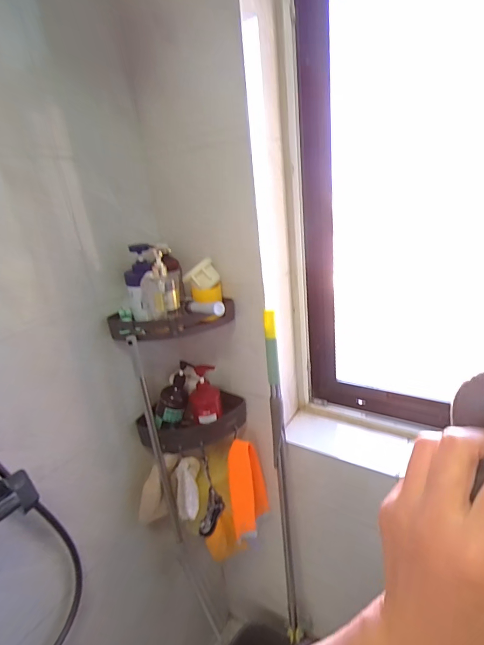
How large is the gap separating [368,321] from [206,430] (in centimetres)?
52.9

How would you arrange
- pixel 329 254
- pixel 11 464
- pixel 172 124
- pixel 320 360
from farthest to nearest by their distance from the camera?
pixel 320 360
pixel 329 254
pixel 172 124
pixel 11 464

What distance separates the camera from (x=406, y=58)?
2.464 feet

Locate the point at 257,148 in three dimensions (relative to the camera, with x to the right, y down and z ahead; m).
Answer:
(0.032, -0.363, 0.725)

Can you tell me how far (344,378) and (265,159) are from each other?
24.98 inches

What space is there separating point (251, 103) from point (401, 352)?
2.374 feet

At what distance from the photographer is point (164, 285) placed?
766 mm

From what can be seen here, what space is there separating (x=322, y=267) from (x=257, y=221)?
0.249m

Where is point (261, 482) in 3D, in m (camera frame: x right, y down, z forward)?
(0.056, 0.467, 1.011)

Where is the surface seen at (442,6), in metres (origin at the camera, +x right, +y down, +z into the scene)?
(0.412, -0.650, 0.713)

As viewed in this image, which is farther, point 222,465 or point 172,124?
point 222,465

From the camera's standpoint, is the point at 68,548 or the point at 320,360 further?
the point at 320,360

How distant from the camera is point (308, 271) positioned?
2.977 ft

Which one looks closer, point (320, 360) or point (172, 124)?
point (172, 124)

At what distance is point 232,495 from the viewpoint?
36.43 inches

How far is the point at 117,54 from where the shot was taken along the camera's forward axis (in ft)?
2.445

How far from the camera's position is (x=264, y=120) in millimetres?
742

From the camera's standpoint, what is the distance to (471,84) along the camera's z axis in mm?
725

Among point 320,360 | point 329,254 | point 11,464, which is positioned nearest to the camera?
point 11,464

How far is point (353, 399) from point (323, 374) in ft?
0.383

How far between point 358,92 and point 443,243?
0.407m

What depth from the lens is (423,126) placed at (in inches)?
30.76

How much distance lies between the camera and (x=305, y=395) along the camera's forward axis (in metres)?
1.021
